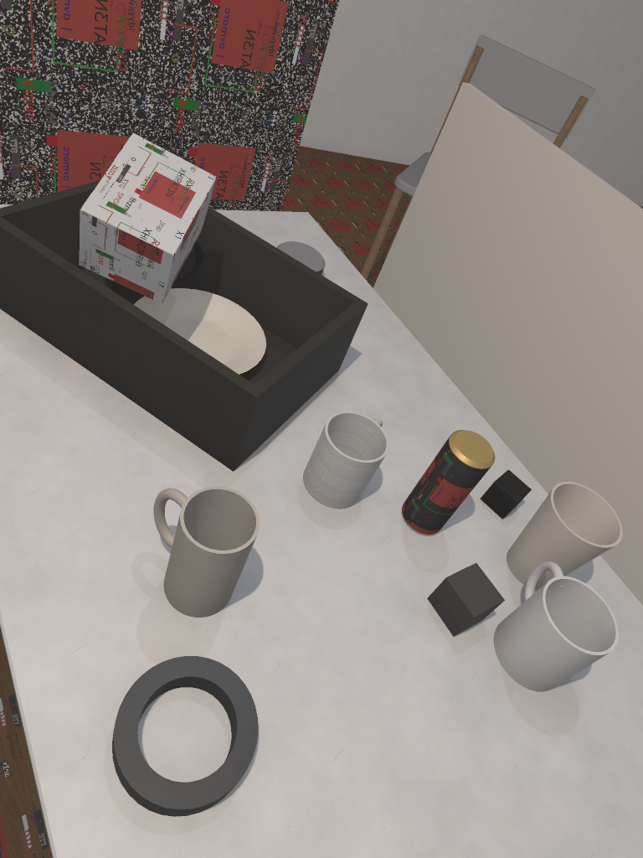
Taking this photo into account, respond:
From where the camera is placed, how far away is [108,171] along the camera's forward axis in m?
0.630

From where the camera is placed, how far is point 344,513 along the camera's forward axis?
0.676 m

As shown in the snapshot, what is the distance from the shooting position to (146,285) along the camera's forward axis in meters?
0.681

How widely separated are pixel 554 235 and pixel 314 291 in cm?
50.5

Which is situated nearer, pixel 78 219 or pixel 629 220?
pixel 78 219

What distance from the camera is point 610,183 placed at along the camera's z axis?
13.155ft

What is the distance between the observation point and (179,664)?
0.483 meters

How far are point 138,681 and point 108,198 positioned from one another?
474 mm

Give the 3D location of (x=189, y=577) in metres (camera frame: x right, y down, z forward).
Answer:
(-0.111, 0.125, 0.494)

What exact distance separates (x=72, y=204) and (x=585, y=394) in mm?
858

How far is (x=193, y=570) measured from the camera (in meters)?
0.484

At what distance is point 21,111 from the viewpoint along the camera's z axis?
892mm

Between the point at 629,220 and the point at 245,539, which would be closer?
the point at 245,539

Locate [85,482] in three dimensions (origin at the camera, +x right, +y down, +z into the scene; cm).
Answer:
(-24.1, 5.4, 60.0)

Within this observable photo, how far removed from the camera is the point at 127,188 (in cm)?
63.1

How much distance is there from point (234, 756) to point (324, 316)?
1.763 feet

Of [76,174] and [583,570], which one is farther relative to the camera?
[76,174]
